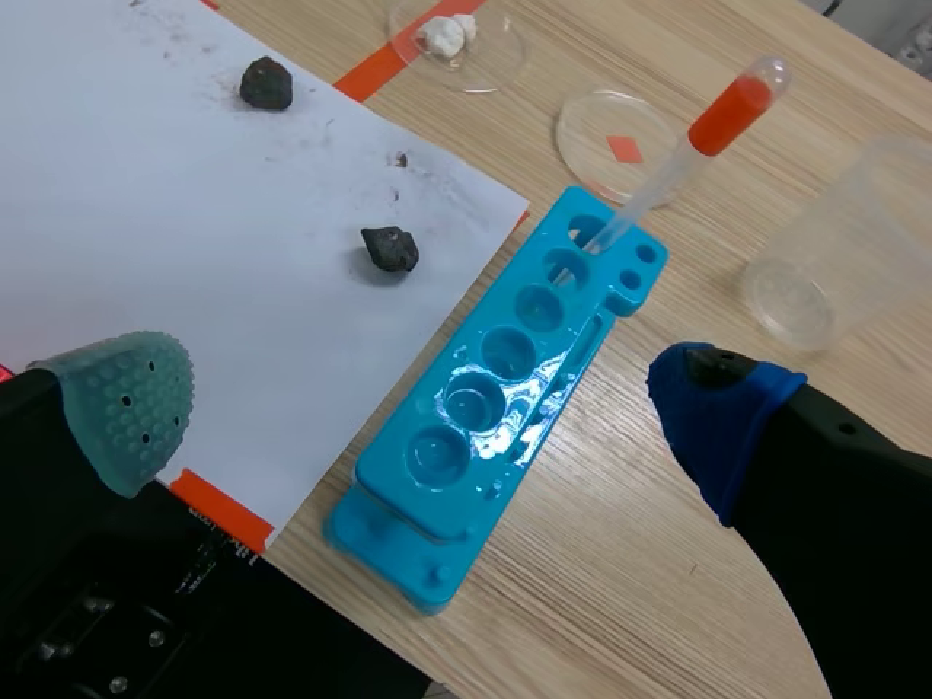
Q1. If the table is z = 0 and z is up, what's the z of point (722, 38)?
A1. Its height is 0.000 m.

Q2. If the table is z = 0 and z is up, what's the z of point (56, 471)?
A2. Its height is 0.147 m.

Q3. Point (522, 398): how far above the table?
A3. Its height is 0.072 m.

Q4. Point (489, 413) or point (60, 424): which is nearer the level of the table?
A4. Point (489, 413) is lower.

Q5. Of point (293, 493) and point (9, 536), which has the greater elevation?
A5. Point (9, 536) is higher.

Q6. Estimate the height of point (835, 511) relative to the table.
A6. It's 0.180 m up.

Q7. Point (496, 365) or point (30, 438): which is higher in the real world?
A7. Point (30, 438) is higher.

